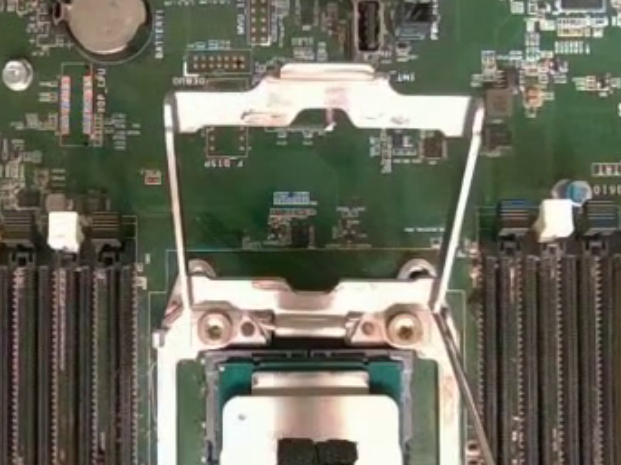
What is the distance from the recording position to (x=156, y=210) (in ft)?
0.594

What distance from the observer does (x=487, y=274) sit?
183 mm

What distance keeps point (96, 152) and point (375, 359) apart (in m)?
0.087

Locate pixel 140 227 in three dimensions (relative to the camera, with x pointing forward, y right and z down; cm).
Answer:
(18.1, -4.3, -0.1)

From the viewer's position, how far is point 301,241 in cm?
18.3

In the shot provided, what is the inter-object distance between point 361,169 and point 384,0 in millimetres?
44

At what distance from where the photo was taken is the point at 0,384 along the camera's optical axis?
0.580 feet

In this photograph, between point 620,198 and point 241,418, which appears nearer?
point 241,418

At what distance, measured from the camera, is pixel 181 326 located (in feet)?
0.584

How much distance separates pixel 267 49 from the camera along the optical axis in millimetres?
183

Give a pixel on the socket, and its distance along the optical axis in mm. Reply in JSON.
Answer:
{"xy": [187, 375], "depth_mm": 180}

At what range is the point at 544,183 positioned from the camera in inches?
7.34

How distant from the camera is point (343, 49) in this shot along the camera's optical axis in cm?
18.3

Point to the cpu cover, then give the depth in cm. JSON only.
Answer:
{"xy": [326, 100], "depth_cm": 13.5}

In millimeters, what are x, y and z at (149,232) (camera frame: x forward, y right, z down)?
(181, -41, 0)

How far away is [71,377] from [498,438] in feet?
0.354

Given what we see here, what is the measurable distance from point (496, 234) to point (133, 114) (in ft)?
0.317
